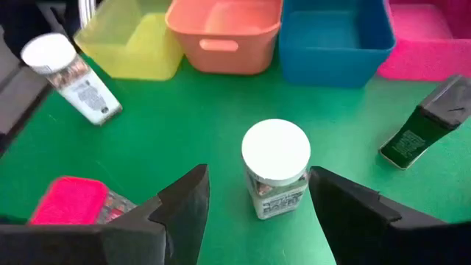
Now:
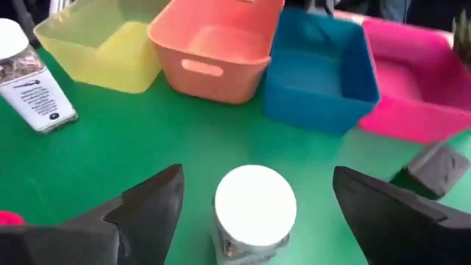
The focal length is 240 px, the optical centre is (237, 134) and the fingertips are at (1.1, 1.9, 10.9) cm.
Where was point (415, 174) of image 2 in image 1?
[428, 109]
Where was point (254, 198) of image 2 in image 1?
[273, 145]
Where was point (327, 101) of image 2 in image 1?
[342, 55]
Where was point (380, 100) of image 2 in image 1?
[395, 45]
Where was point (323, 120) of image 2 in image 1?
[340, 75]
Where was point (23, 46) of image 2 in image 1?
[73, 54]
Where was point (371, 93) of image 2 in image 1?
[387, 39]
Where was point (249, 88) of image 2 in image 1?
[266, 56]
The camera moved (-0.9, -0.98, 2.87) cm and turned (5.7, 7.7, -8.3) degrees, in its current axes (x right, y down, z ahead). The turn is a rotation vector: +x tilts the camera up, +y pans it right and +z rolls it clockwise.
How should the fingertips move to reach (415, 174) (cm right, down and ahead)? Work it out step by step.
Same point in image 1: (428, 109)
Lens distortion: small
Corrected for the turn = (428, 109) rotated by (-5.7, -7.7, 8.3) degrees = (380, 157)
Shift in x = 380 - 415 = -35 px
Pixels from centre = 380 - 237 = 143 px
Depth = (focal length * move right - pixels from centre * move ahead) / shift = (240 * (-0.9) - 143 * 2.87) / (-35) = (-216 - 410.41) / (-35) = -626.41 / (-35) = 17.9 cm
Right of the camera ~ 13.5 cm
Down from the camera ~ 3.0 cm
Offset = (right, down, depth) - fingertips = (13.5, 3.0, 17.9) - (1.1, 1.9, 10.9) = (12.4, 1.1, 7.0) cm
Between the fingers? no
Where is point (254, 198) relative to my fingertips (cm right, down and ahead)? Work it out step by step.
Same point in image 1: (273, 145)
Lens distortion: small
Corrected for the turn = (273, 145) rotated by (-5.7, -7.7, 8.3) degrees = (237, 172)
Shift in y = 172 - 198 = -26 px
Pixels from centre = 172 - 134 = 38 px
Depth = (focal length * move down - pixels from centre * move ahead) / shift = (240 * (-0.98) - 38 * 2.87) / (-26) = (-235.2 - 109.06) / (-26) = -344.26 / (-26) = 13.2 cm
Right of the camera = (x - centre x) * depth / focal length = (254 - 237) * 13.2 / 240 = 0.9 cm
Down from the camera = (y - centre y) * depth / focal length = (198 - 134) * 13.2 / 240 = 3.5 cm
Offset = (right, down, depth) - fingertips = (0.9, 3.5, 13.2) - (1.1, 1.9, 10.9) = (-0.2, 1.6, 2.3) cm
Between the fingers? no
